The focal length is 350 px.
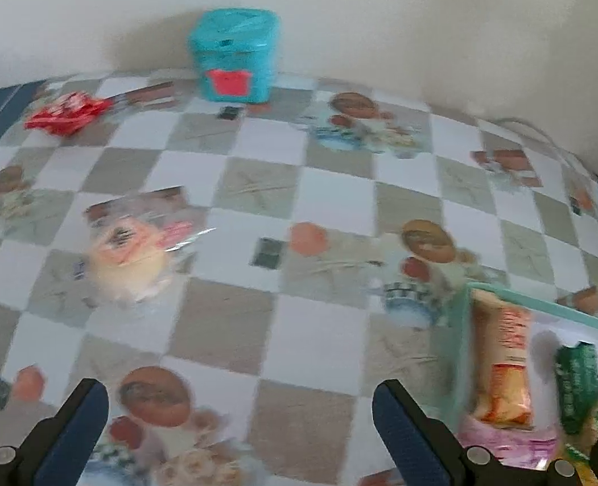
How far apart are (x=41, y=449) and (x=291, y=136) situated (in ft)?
1.045

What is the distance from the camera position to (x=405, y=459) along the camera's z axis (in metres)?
0.083

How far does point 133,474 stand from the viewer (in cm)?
16.8

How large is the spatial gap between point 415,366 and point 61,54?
21.91 inches

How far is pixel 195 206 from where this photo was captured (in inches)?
10.93

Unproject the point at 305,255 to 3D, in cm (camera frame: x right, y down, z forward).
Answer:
(0.5, 0.9, 26.3)

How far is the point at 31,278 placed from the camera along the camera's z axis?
229 mm

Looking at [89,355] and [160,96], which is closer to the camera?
[89,355]

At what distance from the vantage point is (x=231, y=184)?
0.292m

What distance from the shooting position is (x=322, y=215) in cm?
28.3

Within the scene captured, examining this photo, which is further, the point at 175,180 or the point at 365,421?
the point at 175,180

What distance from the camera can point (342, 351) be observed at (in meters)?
0.228

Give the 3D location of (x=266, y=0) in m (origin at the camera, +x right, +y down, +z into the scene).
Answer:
(-0.021, -0.265, 0.313)

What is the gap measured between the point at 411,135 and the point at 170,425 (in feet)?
1.138

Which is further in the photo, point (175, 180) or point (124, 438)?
point (175, 180)

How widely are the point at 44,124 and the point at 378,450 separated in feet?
1.402

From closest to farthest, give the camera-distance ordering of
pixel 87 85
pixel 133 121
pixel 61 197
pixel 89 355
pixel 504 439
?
pixel 504 439
pixel 89 355
pixel 61 197
pixel 133 121
pixel 87 85

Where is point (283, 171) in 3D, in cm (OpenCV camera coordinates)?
(-1.3, -6.3, 30.5)

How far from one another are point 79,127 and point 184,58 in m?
0.155

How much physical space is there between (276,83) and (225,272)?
245 mm

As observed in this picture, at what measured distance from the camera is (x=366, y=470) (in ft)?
0.618

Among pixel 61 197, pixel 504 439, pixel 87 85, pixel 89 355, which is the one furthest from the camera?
pixel 87 85

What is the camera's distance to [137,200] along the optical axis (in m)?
0.277
